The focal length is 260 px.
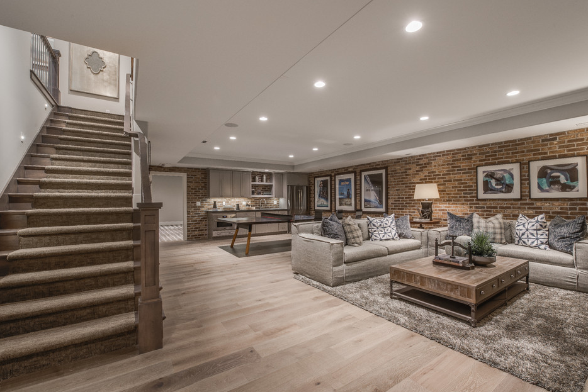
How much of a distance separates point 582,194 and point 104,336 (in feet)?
19.7

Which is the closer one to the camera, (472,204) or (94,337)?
(94,337)

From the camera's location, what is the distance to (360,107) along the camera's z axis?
139 inches

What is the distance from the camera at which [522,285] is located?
10.4ft

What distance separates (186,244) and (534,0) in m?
7.27

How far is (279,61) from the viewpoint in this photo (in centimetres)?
213

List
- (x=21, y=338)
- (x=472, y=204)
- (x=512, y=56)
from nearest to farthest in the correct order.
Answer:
(x=21, y=338)
(x=512, y=56)
(x=472, y=204)

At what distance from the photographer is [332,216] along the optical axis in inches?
158

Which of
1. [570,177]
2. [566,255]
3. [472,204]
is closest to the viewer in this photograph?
[566,255]

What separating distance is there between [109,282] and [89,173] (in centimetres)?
187

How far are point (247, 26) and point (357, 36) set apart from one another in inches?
33.7

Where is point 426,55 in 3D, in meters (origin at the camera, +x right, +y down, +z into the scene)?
(1.17, -1.23, 2.25)

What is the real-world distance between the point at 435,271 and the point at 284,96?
265cm

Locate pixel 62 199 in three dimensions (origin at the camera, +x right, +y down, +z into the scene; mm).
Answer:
(-2495, 35, 2776)

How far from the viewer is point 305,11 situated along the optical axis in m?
1.54

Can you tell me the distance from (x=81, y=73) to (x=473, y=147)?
835 centimetres

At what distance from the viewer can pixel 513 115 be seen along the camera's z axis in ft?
12.1

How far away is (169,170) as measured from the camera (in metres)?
7.54

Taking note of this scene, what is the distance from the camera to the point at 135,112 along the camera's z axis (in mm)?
3289

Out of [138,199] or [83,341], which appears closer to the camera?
[83,341]

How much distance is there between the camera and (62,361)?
179 centimetres

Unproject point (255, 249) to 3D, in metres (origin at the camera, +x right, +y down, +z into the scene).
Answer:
(-0.88, 1.24, 5.91)

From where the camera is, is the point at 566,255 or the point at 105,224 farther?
the point at 566,255
